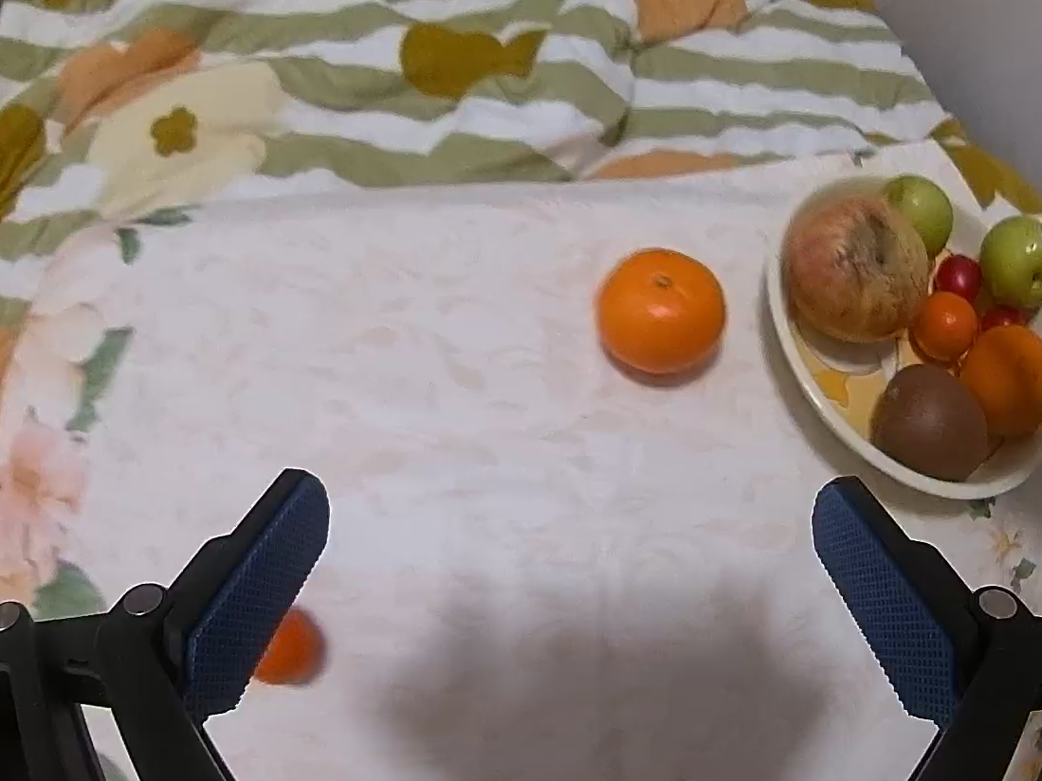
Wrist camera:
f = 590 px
If things can only be pushed rightward in the camera's view, which of the big round orange mandarin near (663, 310) or the tiny orange fruit near (287, 650) should be pushed to widen the gap between them?
the big round orange mandarin
To give the big round orange mandarin near (663, 310) more sideways clearance from the tiny orange fruit near (287, 650), which way should the big round orange mandarin near (663, 310) be slid in the image, left or right?
right
